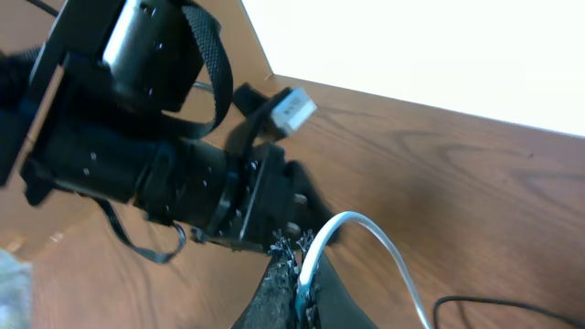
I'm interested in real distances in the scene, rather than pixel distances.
distance from pixel column 116, row 74 to pixel column 64, row 206	74.3 cm
distance from pixel column 357, row 136 to pixel column 354, row 171	9.0 cm
distance from pixel column 256, row 111 to pixel column 543, row 25	38.5 cm
camera-to-pixel column 543, row 25 distance	36.3 cm
farther from camera (pixel column 354, row 171 vs pixel column 116, row 74)	pixel column 354, row 171
